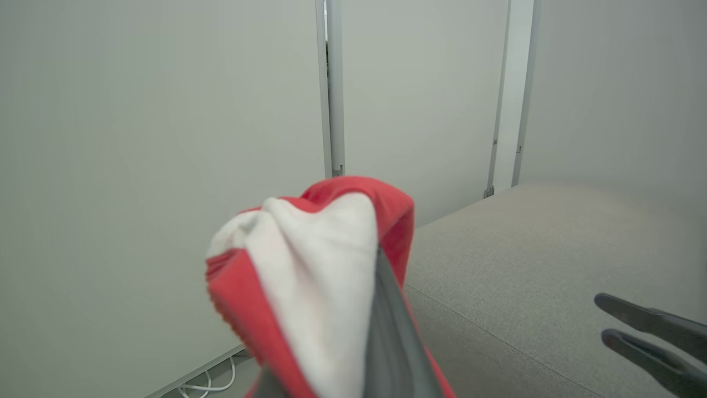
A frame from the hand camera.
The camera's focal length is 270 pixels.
Let me know the depth of the spot at (623, 144).
[A] 25.1 cm
[B] 39.7 cm
[C] 99.4 cm
[D] 62.9 cm
[C]
Please tell me the depth of the spot at (172, 382) as seen from the camera.
[A] 32.2 cm
[B] 63.3 cm
[B]
What's the depth to the spot at (145, 30)?
[A] 83.5 cm
[B] 25.2 cm
[C] 45.9 cm
[C]
Compared to the spot at (168, 35), how much farther from the lens is the spot at (600, 107)?
[A] 13.7 cm
[B] 27.2 cm
[C] 53.8 cm
[C]
Is the gap between the camera and the spot at (249, 99) smaller than 20 cm?
[A] No
[B] Yes
[A]
Say the depth of the spot at (270, 185).
[A] 36.5 cm
[B] 131.6 cm
[C] 69.3 cm
[C]
Can you estimate how far the spot at (168, 35) is from the spot at (145, 30)?
[A] 5.6 cm
[B] 8.4 cm
[C] 3.7 cm
[C]
Not the pixel distance, the real one: how far is the spot at (600, 107) from the spot at (249, 99)?
[A] 264.2 cm
[B] 128.4 cm
[C] 62.4 cm
[B]
